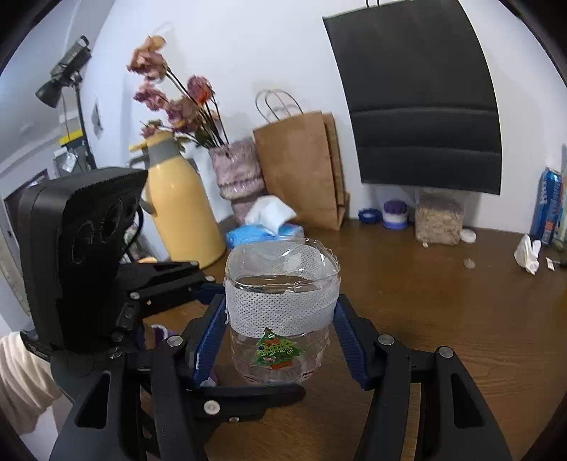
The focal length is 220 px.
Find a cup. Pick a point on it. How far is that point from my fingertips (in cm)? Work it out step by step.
Where the fingertips would meet: pixel (282, 300), depth ~ 12.9 cm
Cup: pixel (282, 312), depth ~ 9.0 cm
Forward = object depth - fingertip depth = 9.0 - 12.9 = -3.9 cm
Right of the fingertips ~ 0.0 cm
Down from the fingertips ~ -0.5 cm
Straight-line distance = sqrt(forward**2 + right**2 + down**2) = sqrt((-3.9)**2 + 0.0**2 + (-0.5)**2) = 3.9 cm
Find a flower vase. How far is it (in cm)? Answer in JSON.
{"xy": [237, 177], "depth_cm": 52.4}
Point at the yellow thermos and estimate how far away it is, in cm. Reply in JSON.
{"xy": [181, 209], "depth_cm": 40.9}
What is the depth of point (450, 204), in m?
0.299
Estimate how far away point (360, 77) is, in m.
0.253
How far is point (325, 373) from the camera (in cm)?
20.3
